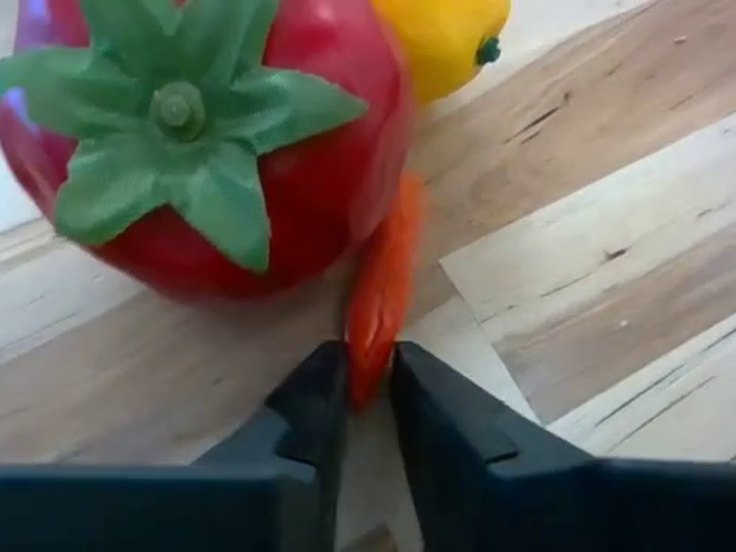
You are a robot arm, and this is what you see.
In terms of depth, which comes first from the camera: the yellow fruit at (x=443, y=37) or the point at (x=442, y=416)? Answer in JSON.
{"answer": "point at (x=442, y=416)"}
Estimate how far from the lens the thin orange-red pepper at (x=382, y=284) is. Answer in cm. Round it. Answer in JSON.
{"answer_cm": 11}
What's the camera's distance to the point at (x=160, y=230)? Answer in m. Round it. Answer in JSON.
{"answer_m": 0.06}
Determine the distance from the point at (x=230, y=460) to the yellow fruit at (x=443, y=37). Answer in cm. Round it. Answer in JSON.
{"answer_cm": 9}
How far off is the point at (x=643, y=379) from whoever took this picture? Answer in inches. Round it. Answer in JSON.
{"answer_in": 4}
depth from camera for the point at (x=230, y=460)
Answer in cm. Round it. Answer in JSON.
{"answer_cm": 6}
